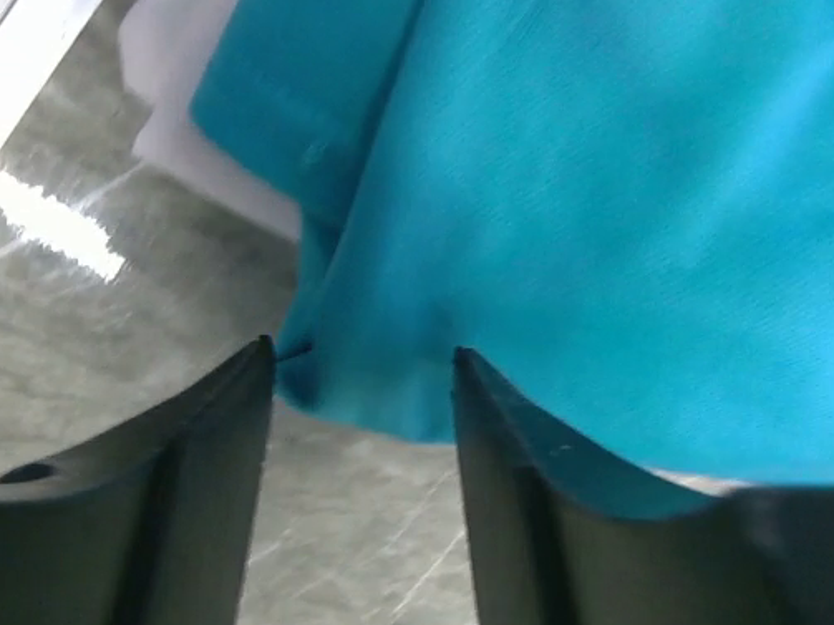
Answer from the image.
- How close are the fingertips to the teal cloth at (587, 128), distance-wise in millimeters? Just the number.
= 73
